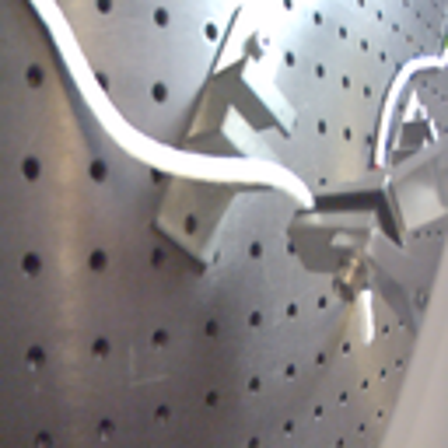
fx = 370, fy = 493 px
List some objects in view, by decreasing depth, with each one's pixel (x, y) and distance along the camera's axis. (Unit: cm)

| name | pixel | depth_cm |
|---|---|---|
| white cable | [425, 64] | 25.3 |
| gray metal bracket | [243, 99] | 13.8 |
| metal pegboard | [113, 337] | 12.8 |
| white cable | [176, 162] | 11.9 |

